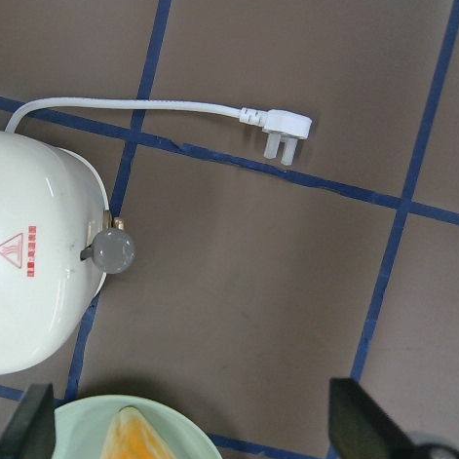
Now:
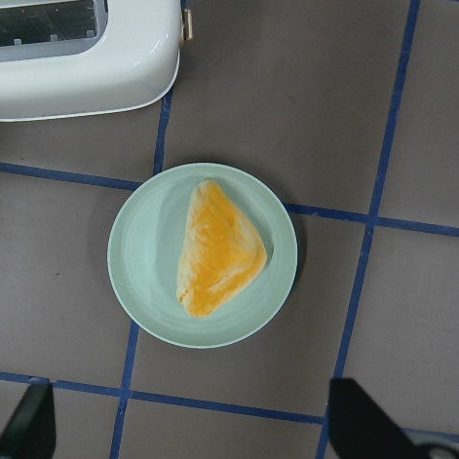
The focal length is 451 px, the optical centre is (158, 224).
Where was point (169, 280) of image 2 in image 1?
out of view
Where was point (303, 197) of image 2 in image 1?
[249, 432]
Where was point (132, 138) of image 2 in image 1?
hidden
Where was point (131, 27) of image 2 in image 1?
[3, 322]
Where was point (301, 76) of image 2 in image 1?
[258, 291]
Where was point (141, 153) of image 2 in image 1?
[54, 362]
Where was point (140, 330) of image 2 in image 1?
out of view
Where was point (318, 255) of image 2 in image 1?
out of view
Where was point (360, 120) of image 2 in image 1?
[324, 348]
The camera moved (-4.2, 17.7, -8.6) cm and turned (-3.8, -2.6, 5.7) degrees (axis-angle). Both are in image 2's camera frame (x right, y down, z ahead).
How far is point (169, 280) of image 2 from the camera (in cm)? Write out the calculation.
Match in image 1: out of view, so can't triangulate
Estimated depth ≈ 49.7 cm
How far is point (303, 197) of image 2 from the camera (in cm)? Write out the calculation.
Match in image 1: (249, 432)
Lens distortion: small
Corrected for the turn = (249, 432) rotated by (3.8, 2.6, -5.7) degrees = (286, 388)
Parallax in y = 388 − 197 = 191 px
Pixels from centre = 388 − 224 = 164 px
Depth = (focal length × move down − pixels from centre × move ahead) ÷ parallax = (451 × 17.7 − 164 × (-8.6)) ÷ 191 = (7982.7 − (-1410.4)) ÷ 191 = 9393.1 ÷ 191 = 49.2 cm
